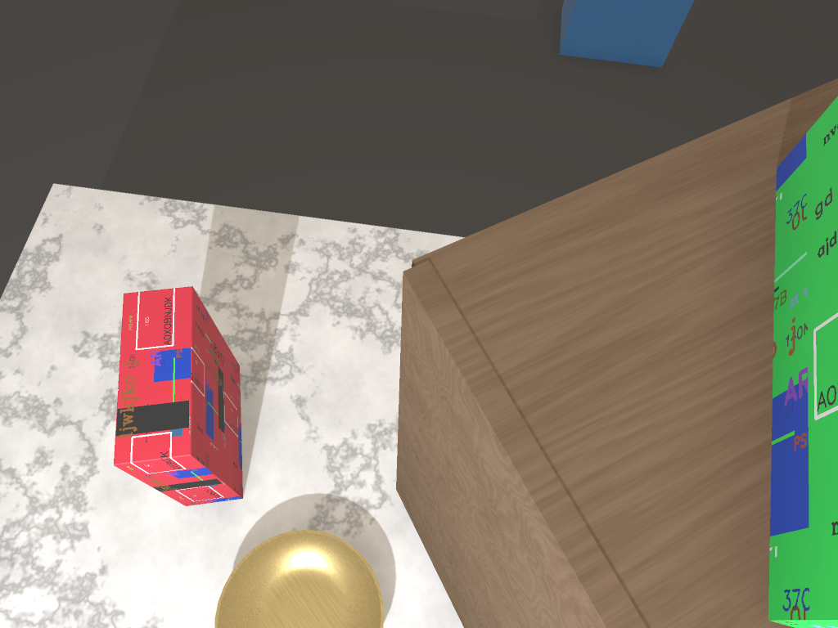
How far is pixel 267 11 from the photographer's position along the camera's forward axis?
6.773ft

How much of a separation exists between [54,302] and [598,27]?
5.573 feet

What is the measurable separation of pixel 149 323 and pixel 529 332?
42.6 centimetres

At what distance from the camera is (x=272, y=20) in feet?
6.725

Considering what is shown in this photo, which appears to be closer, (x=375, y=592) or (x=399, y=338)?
(x=375, y=592)

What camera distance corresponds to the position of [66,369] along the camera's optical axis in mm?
778

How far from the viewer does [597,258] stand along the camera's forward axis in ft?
0.936

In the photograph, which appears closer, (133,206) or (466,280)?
(466,280)

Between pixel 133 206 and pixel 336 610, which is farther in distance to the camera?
pixel 133 206

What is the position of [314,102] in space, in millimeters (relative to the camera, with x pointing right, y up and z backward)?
(-307, 622, -1911)

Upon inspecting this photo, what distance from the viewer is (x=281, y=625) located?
2.183 feet

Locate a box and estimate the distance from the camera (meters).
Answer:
[177,399], 0.554 meters

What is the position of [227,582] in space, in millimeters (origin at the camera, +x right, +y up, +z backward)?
(-192, -270, -654)

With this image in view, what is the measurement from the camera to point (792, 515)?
225 mm

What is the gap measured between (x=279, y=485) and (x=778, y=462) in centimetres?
58.3

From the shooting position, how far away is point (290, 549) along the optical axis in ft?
2.246

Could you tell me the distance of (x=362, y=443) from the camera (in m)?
0.753

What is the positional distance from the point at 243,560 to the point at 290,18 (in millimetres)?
1844
